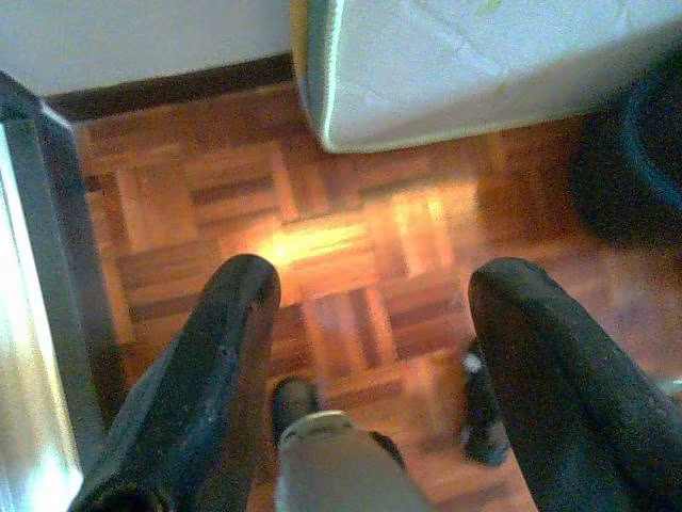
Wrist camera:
Find the distance between the surface at x=232, y=170 and the camera. Measure in inches.
Answer:
25.7
Need depth of the surface at x=432, y=184 from the camera. Measure in inches.
Answer:
26.9
Please report the distance between the lens and the surface at x=63, y=476. Measure in inches.
Answer:
19.1
Say the depth of the surface at x=464, y=91. Measure in inches.
Answer:
20.7
Which object has the greater depth, the surface at x=57, y=337 or the surface at x=494, y=266?
Answer:
surface at x=57, y=337
